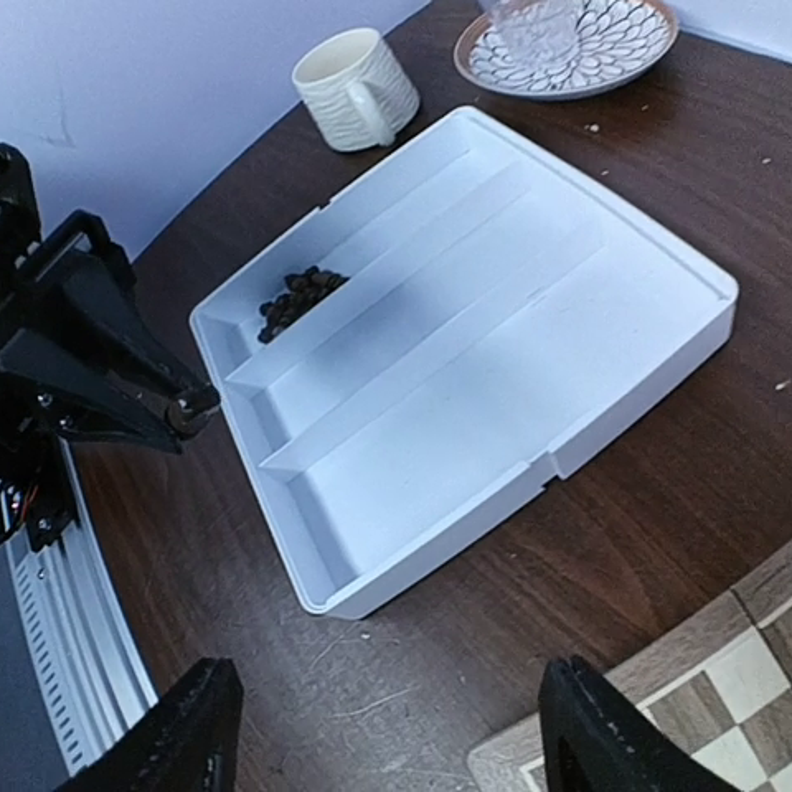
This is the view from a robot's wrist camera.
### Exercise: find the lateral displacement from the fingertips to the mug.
left: 2.0cm

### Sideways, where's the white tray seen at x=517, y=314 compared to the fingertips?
right: 8.2cm

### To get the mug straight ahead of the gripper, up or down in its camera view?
up

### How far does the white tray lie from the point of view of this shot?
34.0cm

